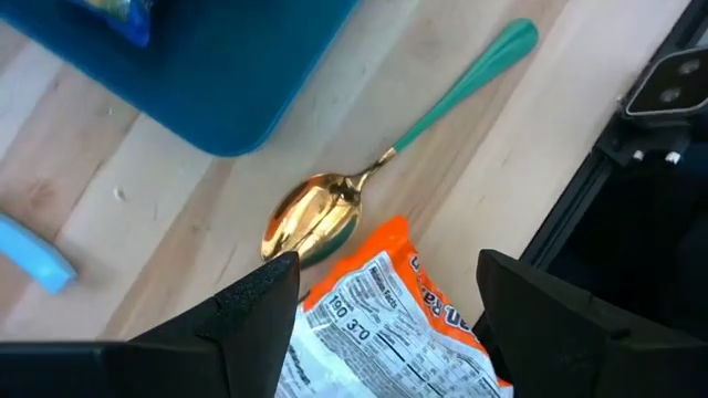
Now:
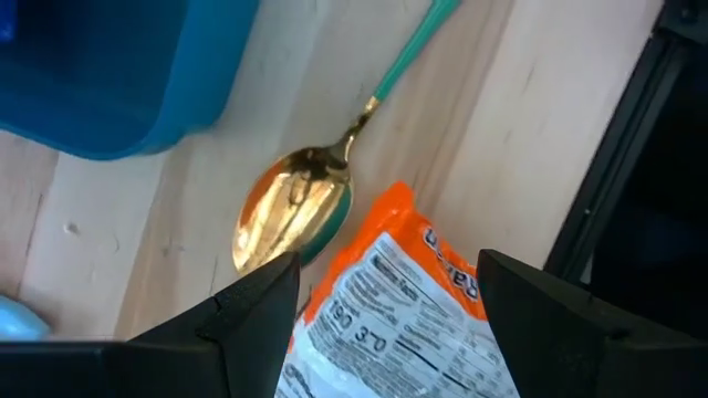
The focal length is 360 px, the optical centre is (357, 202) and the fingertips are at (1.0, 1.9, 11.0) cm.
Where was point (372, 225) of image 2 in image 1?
[374, 243]
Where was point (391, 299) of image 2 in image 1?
[377, 302]
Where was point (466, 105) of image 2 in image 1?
[457, 170]
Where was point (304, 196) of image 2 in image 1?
[331, 207]
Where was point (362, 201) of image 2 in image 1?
[366, 224]
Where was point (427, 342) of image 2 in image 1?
[400, 339]
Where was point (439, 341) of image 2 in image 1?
[409, 340]
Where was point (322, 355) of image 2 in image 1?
[316, 336]
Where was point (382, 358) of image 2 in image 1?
[363, 345]
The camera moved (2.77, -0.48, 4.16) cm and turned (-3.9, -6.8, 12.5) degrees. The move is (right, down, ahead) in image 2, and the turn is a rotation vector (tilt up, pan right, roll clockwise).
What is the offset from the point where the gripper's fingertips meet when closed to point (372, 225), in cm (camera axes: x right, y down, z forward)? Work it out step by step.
Same point in image 1: (374, 243)
Lens distortion: small
Corrected for the turn = (374, 243) rotated by (3.9, 6.8, -12.5) degrees = (423, 210)
Shift in x = 423 - 372 = 51 px
Pixels from centre = 423 - 357 = 66 px
Depth = (focal length × move right - pixels from centre × move ahead) / shift = (360 × 2.77 - 66 × 4.16) / 51 = (997.2 - 274.56) / 51 = 722.64 / 51 = 14.2 cm
Right of the camera = (x - centre x) × depth / focal length = (372 - 357) × 14.2 / 360 = 0.6 cm
Down from the camera = (y - centre y) × depth / focal length = (225 - 202) × 14.2 / 360 = 0.9 cm
From the fingertips = (right, down, depth) - fingertips = (0.6, 0.9, 14.2) - (1.0, 1.9, 11.0) = (-0.4, -1.0, 3.2) cm
Between the fingers? no
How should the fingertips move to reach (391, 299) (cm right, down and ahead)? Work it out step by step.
Same point in image 1: (377, 302)
Lens distortion: small
Corrected for the turn = (377, 302) rotated by (3.9, 6.8, -12.5) degrees = (438, 266)
Shift in x = 438 - 391 = 47 px
Pixels from centre = 438 - 357 = 81 px
Depth = (focal length × move right - pixels from centre × move ahead) / shift = (360 × 2.77 - 81 × 4.16) / 47 = (997.2 - 336.96) / 47 = 660.24 / 47 = 14.0 cm
Right of the camera = (x - centre x) × depth / focal length = (391 - 357) × 14.0 / 360 = 1.3 cm
Down from the camera = (y - centre y) × depth / focal length = (299 - 202) × 14.0 / 360 = 3.8 cm
From the fingertips = (right, down, depth) - fingertips = (1.3, 3.8, 14.0) - (1.0, 1.9, 11.0) = (0.3, 1.9, 3.0) cm
Between the fingers? no
